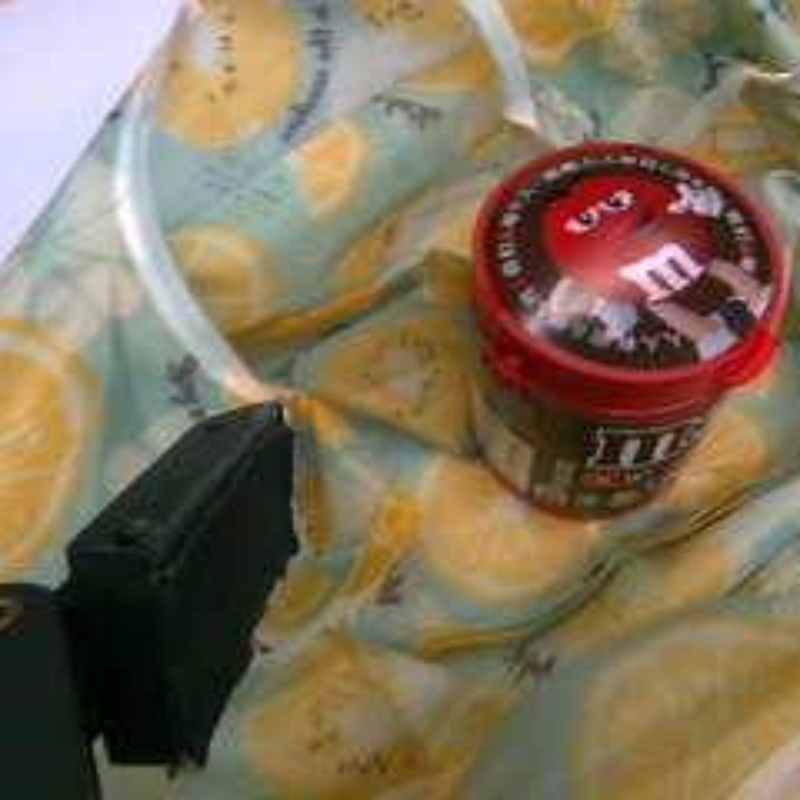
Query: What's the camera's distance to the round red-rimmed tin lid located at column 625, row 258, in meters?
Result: 0.14 m
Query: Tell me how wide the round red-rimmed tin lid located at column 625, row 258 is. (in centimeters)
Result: 6 cm
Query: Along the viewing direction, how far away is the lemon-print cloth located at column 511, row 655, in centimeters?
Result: 16 cm
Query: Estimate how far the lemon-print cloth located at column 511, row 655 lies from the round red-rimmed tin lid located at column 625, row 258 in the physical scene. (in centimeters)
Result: 9 cm
